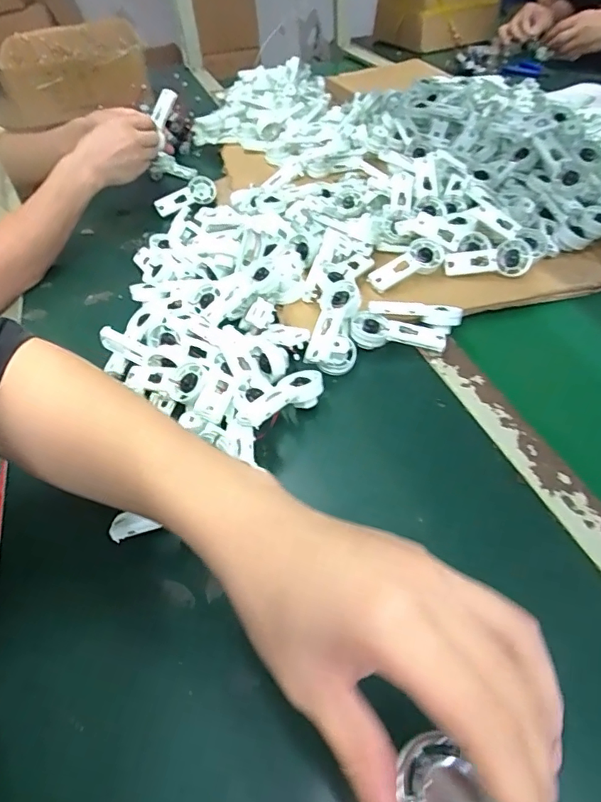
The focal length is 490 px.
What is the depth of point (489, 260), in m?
0.55
